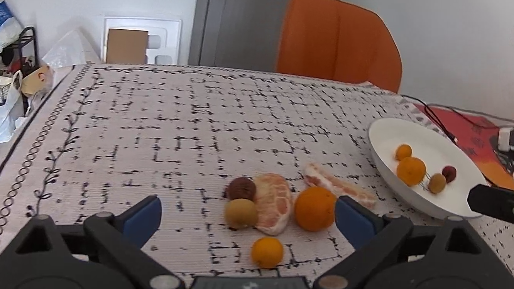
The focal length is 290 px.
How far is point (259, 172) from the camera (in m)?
0.297
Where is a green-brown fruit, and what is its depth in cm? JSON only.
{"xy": [241, 213], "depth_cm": 22.8}
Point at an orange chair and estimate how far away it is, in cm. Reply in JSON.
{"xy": [337, 39], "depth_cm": 84.9}
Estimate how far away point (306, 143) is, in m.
0.360
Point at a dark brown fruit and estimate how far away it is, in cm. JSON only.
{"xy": [242, 188], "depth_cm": 25.1}
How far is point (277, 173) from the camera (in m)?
0.282
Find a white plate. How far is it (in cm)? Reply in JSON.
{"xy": [442, 140], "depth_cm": 38.9}
